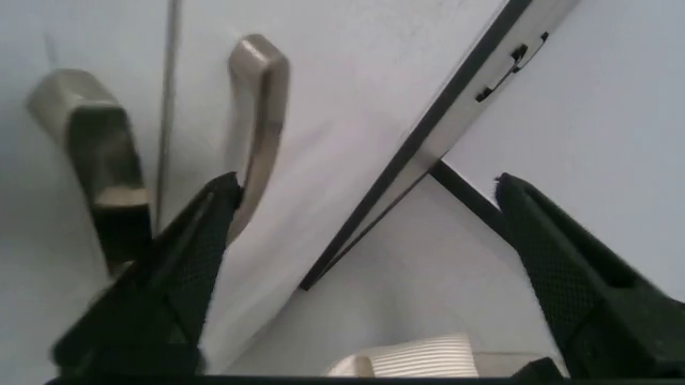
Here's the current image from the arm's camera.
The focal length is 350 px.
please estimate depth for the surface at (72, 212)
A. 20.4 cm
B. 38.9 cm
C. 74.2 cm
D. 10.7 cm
D
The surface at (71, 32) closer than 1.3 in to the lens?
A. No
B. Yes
A
